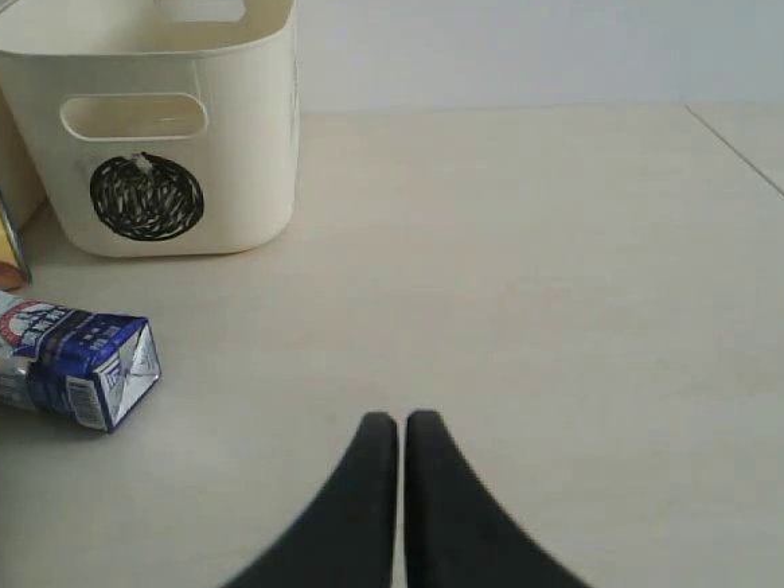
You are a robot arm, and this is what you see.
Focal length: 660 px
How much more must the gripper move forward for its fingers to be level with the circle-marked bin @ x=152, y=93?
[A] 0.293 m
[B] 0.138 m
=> [A] 0.293 m
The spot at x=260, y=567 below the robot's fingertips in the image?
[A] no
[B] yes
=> [B] yes
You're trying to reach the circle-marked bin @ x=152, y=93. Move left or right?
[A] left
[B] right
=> [A] left
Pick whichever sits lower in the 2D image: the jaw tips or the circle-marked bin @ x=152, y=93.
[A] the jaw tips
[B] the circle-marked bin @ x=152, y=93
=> [A] the jaw tips
